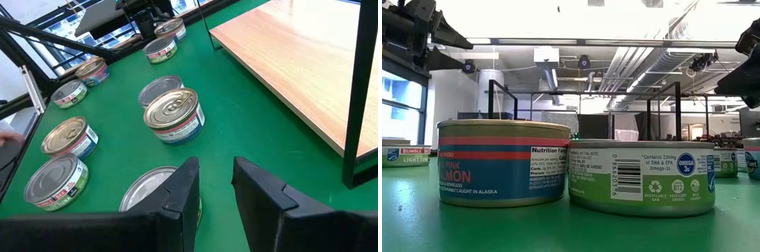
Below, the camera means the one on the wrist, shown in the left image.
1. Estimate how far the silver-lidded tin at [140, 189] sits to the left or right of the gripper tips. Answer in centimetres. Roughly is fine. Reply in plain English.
Compared with the fingertips, the silver-lidded tin at [140, 189] sits off to the side by 7 centimetres left.
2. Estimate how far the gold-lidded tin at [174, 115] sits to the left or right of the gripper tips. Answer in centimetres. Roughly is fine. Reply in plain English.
Compared with the fingertips, the gold-lidded tin at [174, 115] sits off to the side by 4 centimetres left.
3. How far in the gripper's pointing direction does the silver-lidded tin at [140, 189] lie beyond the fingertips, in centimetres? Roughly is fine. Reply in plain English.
Looking down the gripper's axis, the fingertips are behind the silver-lidded tin at [140, 189] by 12 centimetres.
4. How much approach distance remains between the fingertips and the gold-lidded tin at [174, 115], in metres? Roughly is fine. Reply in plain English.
In the gripper's forward direction, the gap from the tips to the gold-lidded tin at [174, 115] measures 0.20 metres.
